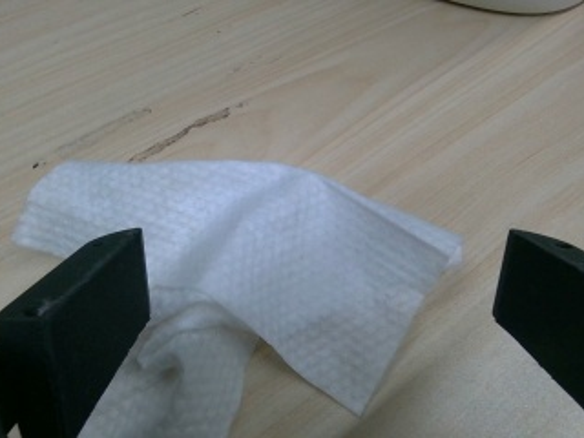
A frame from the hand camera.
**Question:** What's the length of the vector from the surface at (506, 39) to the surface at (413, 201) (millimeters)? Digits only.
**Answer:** 118

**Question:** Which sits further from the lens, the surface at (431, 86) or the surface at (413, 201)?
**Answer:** surface at (431, 86)

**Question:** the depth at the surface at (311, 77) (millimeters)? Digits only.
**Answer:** 196

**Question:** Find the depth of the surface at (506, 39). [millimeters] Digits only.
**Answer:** 207

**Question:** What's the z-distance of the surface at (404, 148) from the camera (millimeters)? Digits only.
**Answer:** 172

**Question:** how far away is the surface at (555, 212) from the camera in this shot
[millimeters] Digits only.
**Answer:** 155

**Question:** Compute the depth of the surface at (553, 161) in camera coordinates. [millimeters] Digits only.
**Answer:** 167

